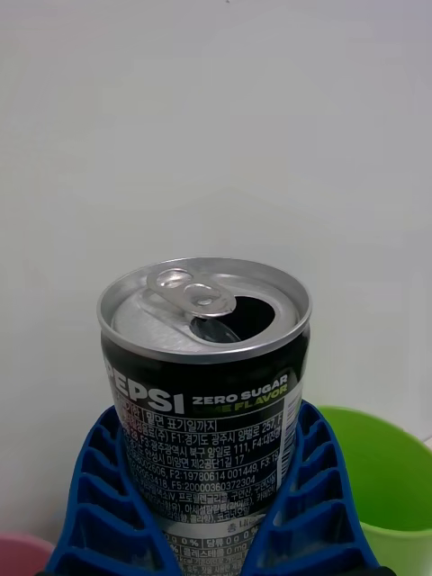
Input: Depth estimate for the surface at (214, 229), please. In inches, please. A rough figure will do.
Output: 11 in
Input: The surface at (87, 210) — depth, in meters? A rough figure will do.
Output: 0.23 m
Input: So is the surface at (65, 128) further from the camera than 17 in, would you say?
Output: No
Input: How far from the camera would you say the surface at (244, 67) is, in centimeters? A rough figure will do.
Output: 26 cm
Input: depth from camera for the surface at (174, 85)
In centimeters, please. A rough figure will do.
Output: 24 cm
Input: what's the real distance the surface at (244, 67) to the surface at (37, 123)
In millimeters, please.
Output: 154 mm
